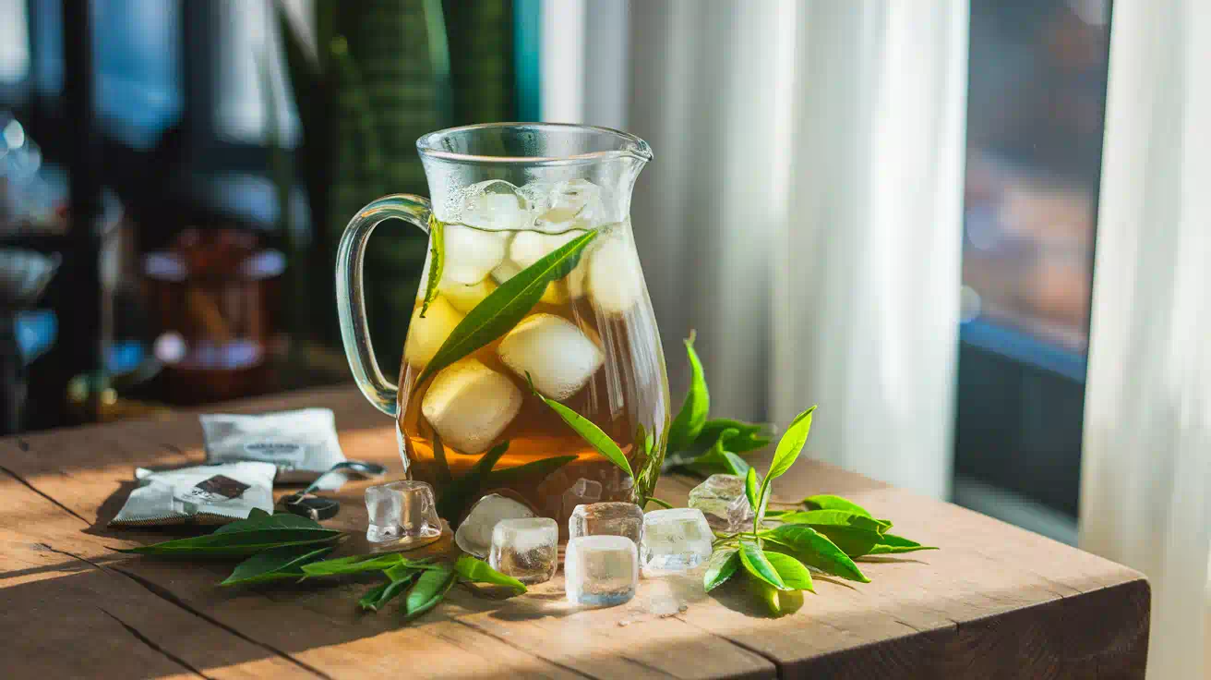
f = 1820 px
greater longest dimension the tea bag packet at (198, 494) vs the tea leaf sprig at (306, 552) = The tea leaf sprig
the ice cube at (551, 354) aperture needed = 1.9 inches
the glass pitcher at (547, 334) measured width = 6.0 inches
